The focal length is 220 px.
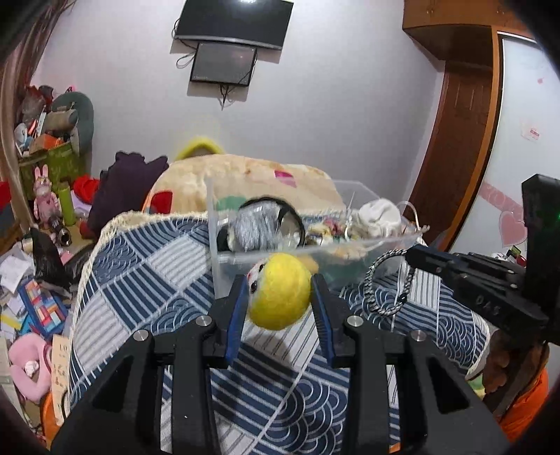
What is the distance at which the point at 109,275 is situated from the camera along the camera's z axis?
0.637 ft

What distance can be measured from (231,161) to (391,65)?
68.59 inches

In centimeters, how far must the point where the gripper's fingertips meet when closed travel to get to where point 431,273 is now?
12.6

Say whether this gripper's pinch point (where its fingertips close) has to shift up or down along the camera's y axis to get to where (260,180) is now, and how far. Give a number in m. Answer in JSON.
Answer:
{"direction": "up", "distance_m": 0.100}

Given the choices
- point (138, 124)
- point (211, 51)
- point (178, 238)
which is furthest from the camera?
point (138, 124)

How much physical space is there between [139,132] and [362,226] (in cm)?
156.8

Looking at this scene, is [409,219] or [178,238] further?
[409,219]

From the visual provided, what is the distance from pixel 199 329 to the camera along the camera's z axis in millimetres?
69

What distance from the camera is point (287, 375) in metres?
0.151

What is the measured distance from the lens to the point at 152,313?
0.575 feet

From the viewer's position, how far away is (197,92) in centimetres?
115.6

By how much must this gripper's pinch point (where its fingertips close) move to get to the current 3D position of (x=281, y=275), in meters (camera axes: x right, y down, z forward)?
(0.001, -0.009, -0.021)

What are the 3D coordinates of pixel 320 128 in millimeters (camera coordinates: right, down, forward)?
(313, -757, 1530)

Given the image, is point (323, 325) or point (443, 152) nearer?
point (323, 325)

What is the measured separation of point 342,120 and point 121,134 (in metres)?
1.697

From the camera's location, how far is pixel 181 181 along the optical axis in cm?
61.8

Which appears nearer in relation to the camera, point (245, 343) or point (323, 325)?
point (323, 325)

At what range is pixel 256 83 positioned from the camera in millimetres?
1228

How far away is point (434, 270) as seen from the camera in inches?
5.56

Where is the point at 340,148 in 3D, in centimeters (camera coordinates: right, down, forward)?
(50.4, -64.5, 167.0)

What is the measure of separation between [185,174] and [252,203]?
489 mm

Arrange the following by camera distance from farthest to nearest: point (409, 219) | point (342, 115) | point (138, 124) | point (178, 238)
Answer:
point (409, 219) > point (342, 115) > point (138, 124) > point (178, 238)

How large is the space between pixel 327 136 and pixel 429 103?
4.402ft

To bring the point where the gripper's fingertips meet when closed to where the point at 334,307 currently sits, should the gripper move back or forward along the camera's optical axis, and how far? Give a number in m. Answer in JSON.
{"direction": "back", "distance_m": 0.044}

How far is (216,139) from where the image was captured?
137.8cm

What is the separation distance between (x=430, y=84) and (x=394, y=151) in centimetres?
94.0

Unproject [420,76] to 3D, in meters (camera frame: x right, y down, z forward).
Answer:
(1.396, -1.492, 1.403)
